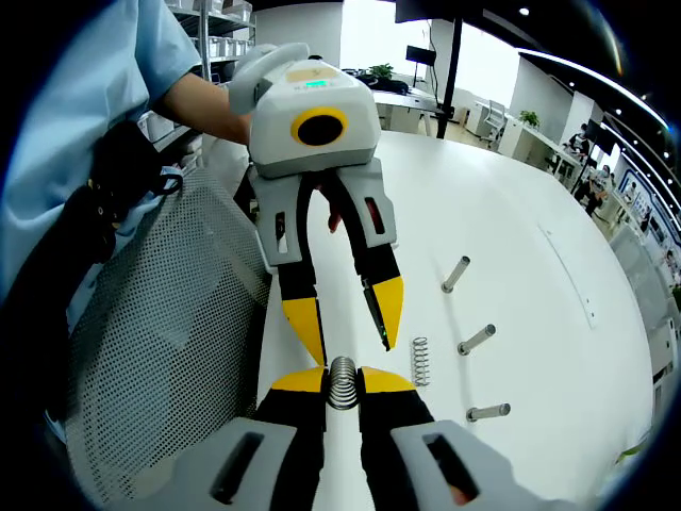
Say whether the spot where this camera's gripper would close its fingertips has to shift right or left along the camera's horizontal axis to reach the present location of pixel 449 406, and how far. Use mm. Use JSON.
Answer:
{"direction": "right", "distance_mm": 104}

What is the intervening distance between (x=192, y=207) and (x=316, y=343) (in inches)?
7.37

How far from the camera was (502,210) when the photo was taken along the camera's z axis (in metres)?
0.406

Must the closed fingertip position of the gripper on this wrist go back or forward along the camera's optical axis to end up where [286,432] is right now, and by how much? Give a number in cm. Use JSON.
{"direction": "back", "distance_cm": 7.4}

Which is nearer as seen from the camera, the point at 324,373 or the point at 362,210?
the point at 324,373

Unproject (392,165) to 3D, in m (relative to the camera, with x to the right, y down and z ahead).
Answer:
(0.110, -0.227, 0.477)

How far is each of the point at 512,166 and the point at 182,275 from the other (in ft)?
3.228

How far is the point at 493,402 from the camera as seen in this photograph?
17.4cm

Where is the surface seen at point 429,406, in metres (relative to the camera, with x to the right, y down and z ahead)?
(0.085, 0.142, 0.180)

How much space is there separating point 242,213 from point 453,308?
0.947ft

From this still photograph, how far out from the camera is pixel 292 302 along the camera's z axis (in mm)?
130

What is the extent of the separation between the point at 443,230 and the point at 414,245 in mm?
71

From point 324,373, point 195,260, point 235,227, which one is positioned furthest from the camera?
point 235,227

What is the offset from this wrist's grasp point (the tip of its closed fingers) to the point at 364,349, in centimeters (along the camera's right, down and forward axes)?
(1.6, 2.7, 9.4)

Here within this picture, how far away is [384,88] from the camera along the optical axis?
1.547 m

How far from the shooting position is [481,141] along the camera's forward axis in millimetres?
3113

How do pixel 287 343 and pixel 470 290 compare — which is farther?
pixel 470 290

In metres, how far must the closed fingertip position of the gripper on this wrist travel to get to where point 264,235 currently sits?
0.096

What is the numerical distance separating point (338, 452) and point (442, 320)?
18.3cm

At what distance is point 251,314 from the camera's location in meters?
0.249

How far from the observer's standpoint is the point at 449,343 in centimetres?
22.4

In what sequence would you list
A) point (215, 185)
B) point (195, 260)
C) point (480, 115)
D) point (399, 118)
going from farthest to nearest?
point (480, 115)
point (399, 118)
point (215, 185)
point (195, 260)

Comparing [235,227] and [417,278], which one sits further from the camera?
[417,278]

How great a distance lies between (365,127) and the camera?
10.0 cm

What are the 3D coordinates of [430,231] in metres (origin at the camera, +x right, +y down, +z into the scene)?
(0.137, -0.051, 0.338)

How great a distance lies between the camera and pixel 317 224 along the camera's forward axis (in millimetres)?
336
